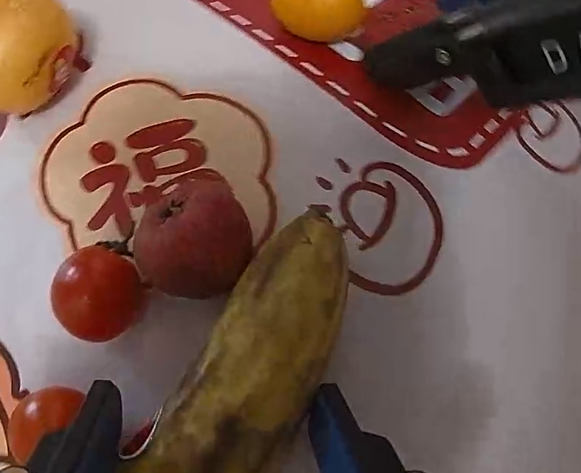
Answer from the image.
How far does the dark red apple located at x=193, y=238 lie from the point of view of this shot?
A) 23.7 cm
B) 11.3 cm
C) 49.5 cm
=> B
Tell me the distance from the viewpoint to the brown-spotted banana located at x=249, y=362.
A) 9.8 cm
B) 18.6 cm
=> A
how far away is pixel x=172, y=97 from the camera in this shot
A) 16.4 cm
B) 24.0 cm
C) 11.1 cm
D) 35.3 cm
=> A
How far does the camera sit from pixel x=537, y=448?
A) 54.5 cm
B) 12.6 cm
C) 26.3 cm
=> B
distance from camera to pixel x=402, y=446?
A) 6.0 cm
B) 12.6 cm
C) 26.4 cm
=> B
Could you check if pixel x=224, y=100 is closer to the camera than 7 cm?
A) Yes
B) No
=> B
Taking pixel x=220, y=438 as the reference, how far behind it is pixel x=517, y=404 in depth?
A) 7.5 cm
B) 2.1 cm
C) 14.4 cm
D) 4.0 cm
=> D
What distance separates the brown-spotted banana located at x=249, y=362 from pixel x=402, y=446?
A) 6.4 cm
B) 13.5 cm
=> A
